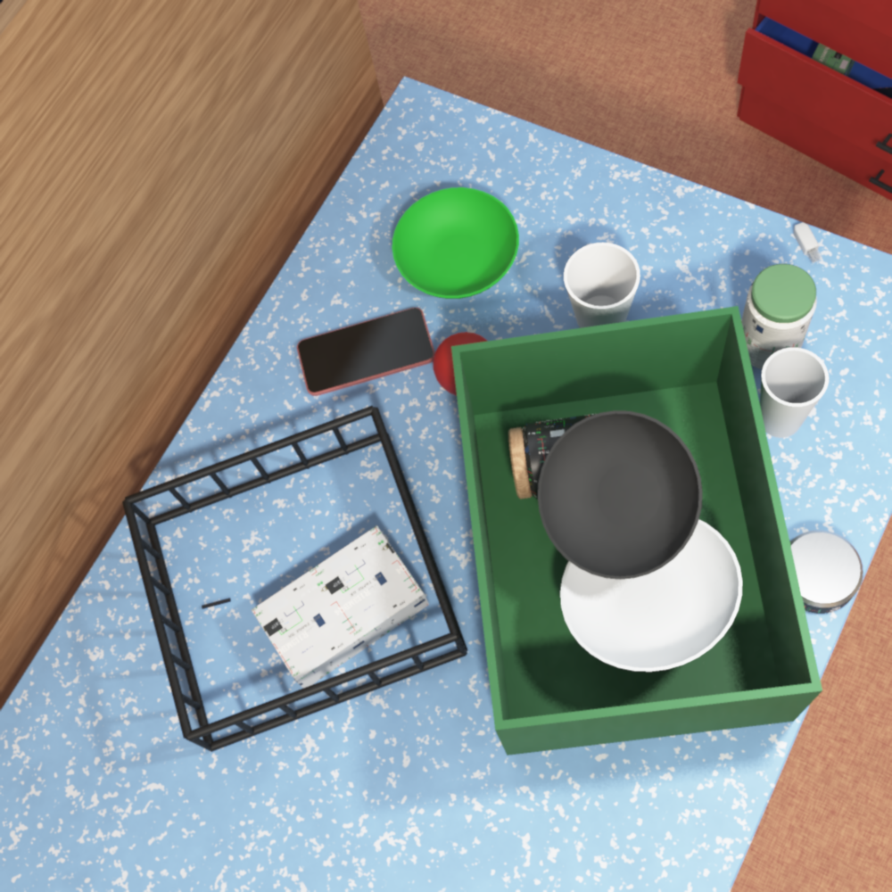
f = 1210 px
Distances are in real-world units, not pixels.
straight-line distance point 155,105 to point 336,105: 0.40 metres.
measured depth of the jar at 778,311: 1.29 metres.
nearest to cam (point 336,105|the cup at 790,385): The cup at 790,385.
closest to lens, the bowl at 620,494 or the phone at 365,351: The bowl.
